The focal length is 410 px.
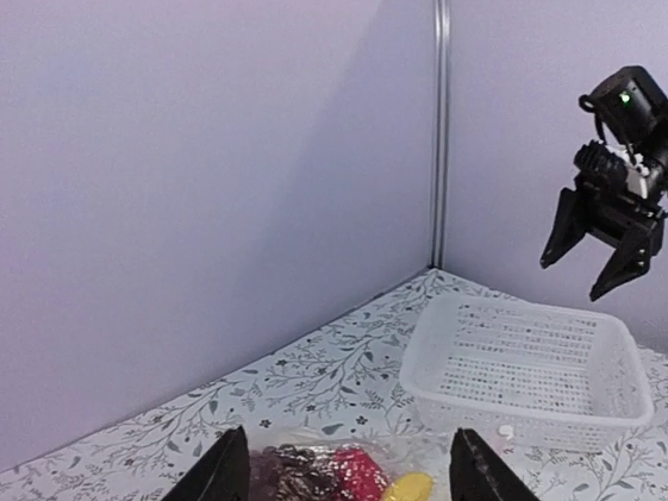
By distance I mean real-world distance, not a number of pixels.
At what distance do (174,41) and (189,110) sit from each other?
0.326ft

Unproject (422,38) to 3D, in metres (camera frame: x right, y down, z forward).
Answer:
(0.192, -0.468, 0.798)

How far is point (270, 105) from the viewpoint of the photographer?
0.598 metres

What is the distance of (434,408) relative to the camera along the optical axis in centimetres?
47.7

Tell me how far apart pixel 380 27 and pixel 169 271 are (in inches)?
23.09

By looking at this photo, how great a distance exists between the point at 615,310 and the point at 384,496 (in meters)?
0.673

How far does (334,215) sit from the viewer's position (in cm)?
76.0

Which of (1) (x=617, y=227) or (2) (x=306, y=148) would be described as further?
(2) (x=306, y=148)

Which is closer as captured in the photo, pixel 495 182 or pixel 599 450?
pixel 599 450

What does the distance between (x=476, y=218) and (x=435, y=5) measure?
0.519m

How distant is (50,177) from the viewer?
0.406 metres

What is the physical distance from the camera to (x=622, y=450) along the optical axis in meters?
0.433

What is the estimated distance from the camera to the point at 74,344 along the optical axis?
18.73 inches

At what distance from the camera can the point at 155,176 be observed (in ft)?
1.658

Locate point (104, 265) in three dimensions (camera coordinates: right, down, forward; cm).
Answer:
(-30.8, 2.2, 48.5)

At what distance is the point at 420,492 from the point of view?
1.190ft

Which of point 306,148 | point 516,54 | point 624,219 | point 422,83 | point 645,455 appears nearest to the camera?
point 624,219

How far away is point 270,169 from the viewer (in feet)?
2.079

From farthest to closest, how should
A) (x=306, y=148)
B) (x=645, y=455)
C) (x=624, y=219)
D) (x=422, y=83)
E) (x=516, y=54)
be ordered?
(x=422, y=83), (x=516, y=54), (x=306, y=148), (x=645, y=455), (x=624, y=219)

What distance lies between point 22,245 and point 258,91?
40.0 cm

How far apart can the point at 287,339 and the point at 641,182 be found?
0.643 m

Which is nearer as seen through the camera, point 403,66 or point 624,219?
point 624,219

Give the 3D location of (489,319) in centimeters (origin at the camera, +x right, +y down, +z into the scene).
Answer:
(26.6, 11.9, 65.3)
